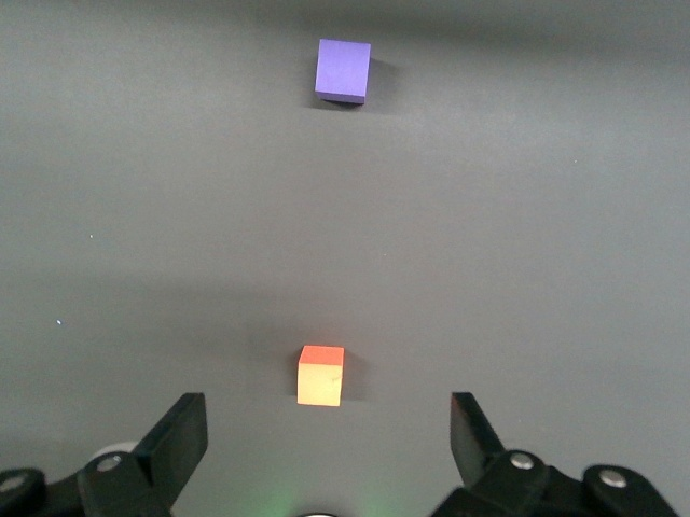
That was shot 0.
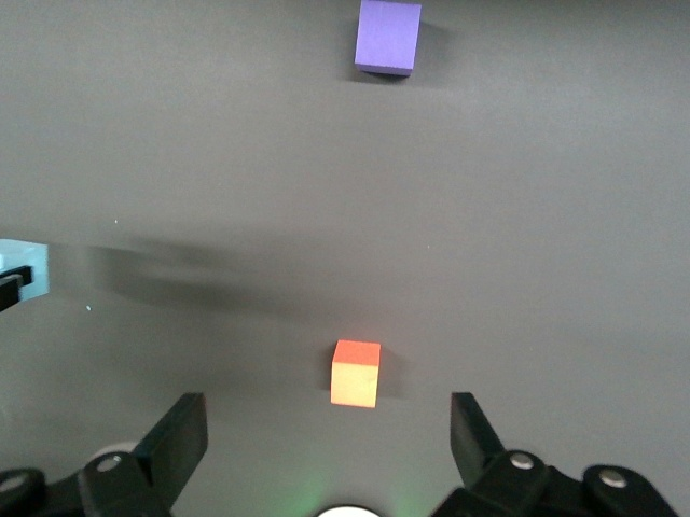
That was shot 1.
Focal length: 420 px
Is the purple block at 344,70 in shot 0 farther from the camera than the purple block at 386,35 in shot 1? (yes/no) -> yes
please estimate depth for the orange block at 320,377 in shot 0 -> 57.7 cm
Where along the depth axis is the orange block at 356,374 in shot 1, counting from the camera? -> 54.0 cm
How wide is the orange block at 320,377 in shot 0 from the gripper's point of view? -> 6.4 cm
